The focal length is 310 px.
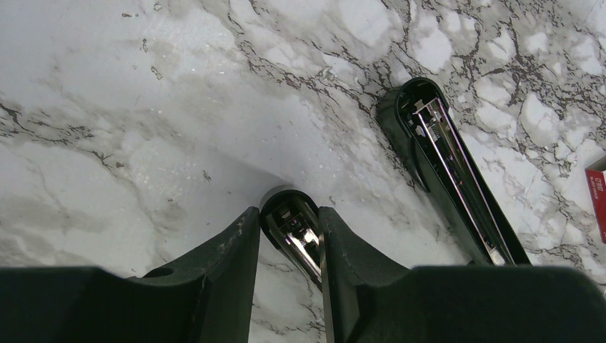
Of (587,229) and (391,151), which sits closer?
(391,151)

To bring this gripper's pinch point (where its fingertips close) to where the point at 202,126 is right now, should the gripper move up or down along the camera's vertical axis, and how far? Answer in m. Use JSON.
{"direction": "up", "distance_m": 0.043}

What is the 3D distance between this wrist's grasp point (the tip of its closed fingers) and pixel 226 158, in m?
0.044

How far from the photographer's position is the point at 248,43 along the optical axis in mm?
149

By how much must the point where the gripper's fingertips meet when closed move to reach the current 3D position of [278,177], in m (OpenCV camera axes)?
(-0.008, -0.017, 0.018)

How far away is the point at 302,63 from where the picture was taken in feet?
0.513

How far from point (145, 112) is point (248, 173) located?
0.187ft

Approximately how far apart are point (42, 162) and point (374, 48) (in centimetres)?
17.0

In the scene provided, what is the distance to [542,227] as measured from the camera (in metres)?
0.217

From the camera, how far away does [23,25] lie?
12.9 cm

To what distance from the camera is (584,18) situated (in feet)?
0.607

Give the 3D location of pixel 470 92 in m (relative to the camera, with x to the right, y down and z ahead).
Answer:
(0.096, -0.048, 0.180)

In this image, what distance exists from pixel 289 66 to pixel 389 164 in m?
0.079

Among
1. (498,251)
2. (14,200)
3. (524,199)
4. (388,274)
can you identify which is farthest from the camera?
(524,199)

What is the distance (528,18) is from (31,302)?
23.8cm

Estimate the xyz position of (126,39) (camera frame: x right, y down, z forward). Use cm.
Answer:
(-8.1, -6.1, 13.8)

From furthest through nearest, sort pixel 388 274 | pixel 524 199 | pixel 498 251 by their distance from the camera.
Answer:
pixel 524 199 → pixel 498 251 → pixel 388 274

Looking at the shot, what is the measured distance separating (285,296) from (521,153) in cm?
17.5

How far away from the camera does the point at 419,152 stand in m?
0.157

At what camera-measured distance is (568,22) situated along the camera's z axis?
7.21 inches

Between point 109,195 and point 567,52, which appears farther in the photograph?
point 567,52

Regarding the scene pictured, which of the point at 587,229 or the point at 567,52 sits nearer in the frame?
the point at 567,52

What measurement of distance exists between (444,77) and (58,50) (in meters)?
0.191

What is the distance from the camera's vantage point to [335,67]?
16.0 cm

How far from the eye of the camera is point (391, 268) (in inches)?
3.01

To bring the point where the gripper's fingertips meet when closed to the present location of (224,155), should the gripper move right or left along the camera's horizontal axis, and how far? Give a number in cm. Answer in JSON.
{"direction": "left", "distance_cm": 3.5}

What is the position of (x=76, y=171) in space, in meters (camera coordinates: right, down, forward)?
(-0.109, -0.002, 0.146)
